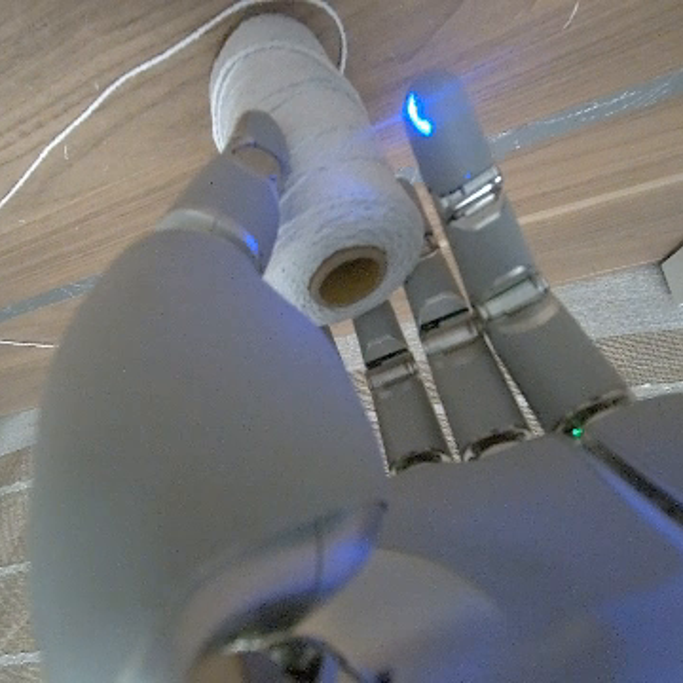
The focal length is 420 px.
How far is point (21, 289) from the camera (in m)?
0.315
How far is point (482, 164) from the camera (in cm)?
10.8
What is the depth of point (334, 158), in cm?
11.9
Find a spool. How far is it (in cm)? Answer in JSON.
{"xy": [321, 181], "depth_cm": 11.5}
